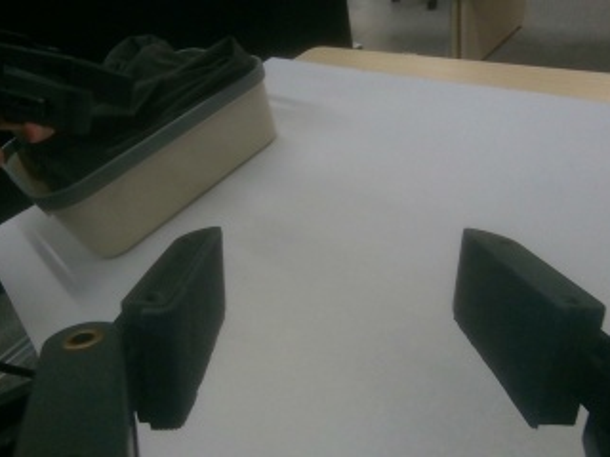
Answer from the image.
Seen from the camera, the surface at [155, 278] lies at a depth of 0.077 m.
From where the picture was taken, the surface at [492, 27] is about 1.882 m away.
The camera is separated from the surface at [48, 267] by 0.420 m.
